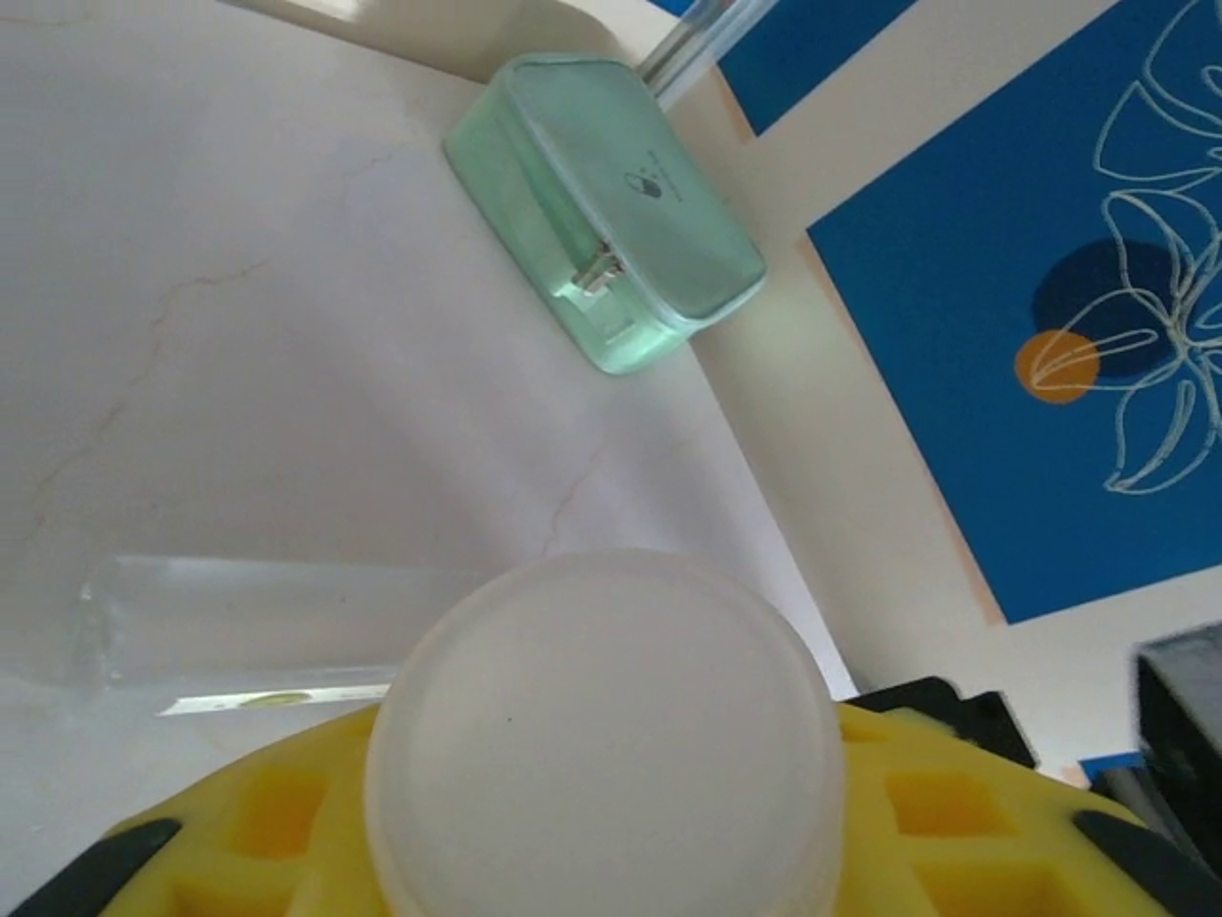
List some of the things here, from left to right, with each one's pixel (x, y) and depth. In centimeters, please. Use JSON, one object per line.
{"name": "clear plastic tube", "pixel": [178, 635], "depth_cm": 28.5}
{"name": "mint green zipper case", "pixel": [577, 169], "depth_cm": 56.6}
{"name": "clear plastic tube", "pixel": [709, 29], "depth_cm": 75.3}
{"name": "blue floral wall art", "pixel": [1035, 289], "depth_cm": 62.0}

